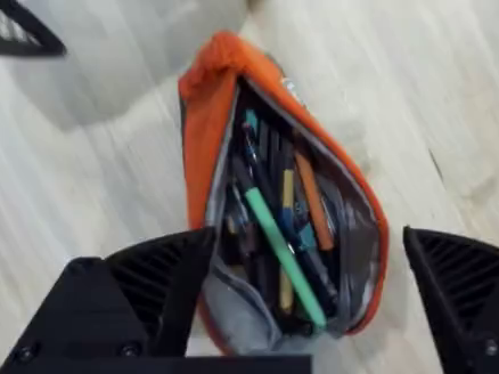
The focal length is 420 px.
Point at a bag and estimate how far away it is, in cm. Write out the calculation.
Pixel: (279, 244)
Edges: (271, 61), (301, 347)
Apparent span = sqrt((301 - 271)^2 + (347 - 61)^2) = 288 px
Physical span ≈ 22.3 cm
Depth = focal length * physical span / apparent span = 420 * 22.3 / 288 = 32.5 cm
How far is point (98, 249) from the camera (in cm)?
32.1
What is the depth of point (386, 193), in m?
0.355
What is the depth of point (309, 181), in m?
0.312
